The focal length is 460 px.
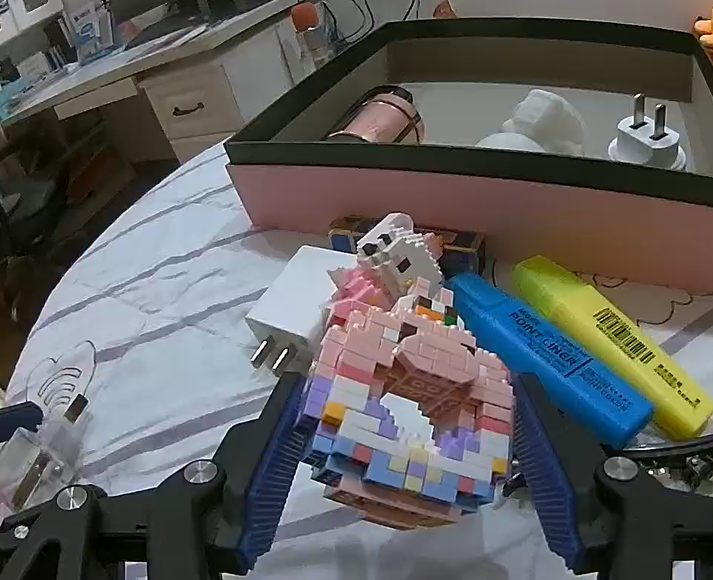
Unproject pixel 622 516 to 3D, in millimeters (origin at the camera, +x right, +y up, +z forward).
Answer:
(42, -38, 59)

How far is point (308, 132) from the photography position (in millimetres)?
312

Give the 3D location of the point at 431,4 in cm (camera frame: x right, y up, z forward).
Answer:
(19.7, 82.4, 112.7)

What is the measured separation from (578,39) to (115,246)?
40.0 centimetres

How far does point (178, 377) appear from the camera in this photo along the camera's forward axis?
207 mm

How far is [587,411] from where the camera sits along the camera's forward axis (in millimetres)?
131

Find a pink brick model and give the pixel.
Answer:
[408,407]

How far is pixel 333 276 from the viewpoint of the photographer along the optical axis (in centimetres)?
18.5

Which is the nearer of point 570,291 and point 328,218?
point 570,291

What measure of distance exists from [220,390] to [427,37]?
0.340 meters

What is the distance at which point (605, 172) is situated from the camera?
15.5 centimetres

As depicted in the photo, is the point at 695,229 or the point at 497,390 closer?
the point at 497,390

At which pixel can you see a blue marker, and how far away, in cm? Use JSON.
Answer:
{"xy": [553, 362], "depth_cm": 14.6}

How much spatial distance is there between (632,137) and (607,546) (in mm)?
168

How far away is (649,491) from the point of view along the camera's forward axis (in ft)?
0.205

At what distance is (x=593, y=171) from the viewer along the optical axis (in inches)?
6.19

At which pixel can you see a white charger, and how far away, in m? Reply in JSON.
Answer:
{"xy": [297, 302], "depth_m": 0.198}

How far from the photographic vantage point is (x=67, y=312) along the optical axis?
27.1cm

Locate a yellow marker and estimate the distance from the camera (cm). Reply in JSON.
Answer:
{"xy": [616, 347], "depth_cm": 14.5}

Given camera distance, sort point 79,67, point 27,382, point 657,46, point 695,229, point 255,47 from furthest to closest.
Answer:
point 79,67
point 255,47
point 657,46
point 27,382
point 695,229

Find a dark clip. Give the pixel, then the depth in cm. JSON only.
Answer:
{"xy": [691, 455], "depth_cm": 11.2}

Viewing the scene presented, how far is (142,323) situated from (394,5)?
1272 mm

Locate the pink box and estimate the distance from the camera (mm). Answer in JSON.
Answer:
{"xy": [490, 205], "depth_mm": 193}
